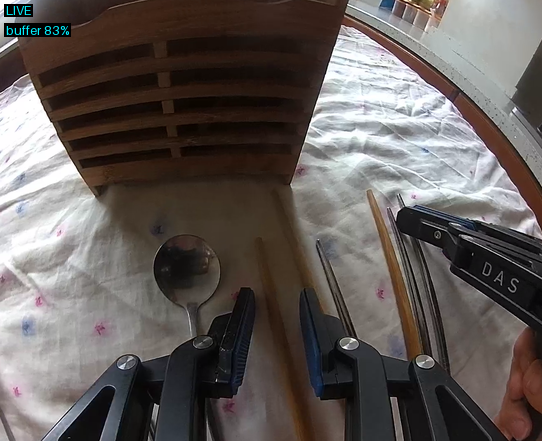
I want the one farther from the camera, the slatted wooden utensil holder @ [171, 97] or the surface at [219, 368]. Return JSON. {"value": "slatted wooden utensil holder @ [171, 97]"}
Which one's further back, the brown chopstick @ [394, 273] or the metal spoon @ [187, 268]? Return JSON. {"value": "brown chopstick"}
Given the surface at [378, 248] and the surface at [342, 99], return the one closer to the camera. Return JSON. {"value": "surface at [378, 248]"}
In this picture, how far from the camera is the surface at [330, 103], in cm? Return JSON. {"value_cm": 23.3}
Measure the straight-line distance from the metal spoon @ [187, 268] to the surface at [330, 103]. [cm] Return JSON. {"value_cm": 20.7}
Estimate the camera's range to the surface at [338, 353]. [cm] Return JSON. {"value_cm": 7.0}
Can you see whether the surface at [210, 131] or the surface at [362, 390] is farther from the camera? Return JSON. {"value": "surface at [210, 131]"}
